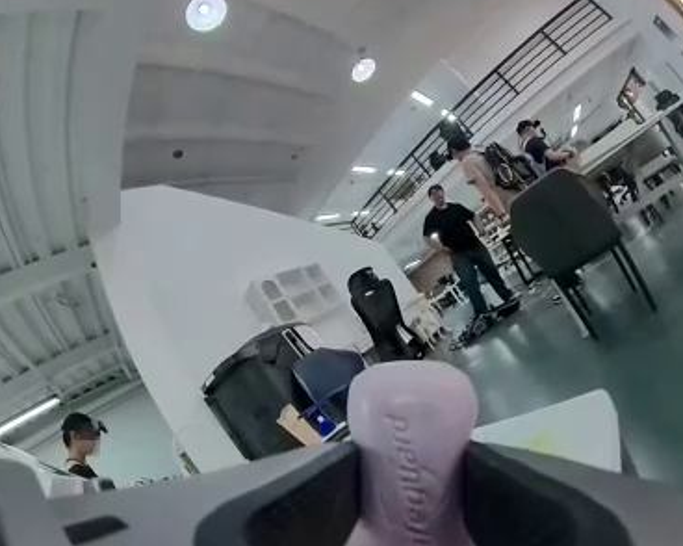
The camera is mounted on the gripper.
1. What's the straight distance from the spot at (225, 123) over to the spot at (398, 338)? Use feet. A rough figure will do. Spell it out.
Eighteen feet
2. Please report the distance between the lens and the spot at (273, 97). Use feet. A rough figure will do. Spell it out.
Eighteen feet
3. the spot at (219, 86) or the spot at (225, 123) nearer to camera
The spot at (219, 86)
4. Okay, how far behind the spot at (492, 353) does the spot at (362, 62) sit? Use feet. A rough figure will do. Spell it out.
Eight feet
